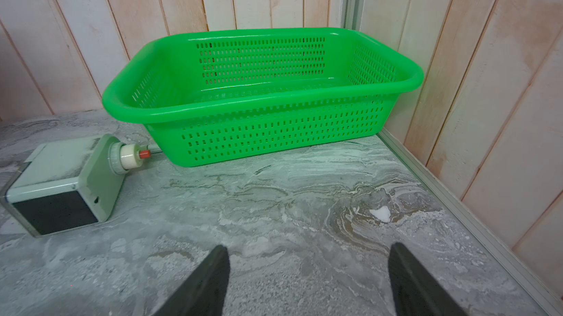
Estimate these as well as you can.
gripper lateral delta to the green basket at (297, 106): Left 1.8 cm.
sensor-to-green basket distance: 26.0 cm.
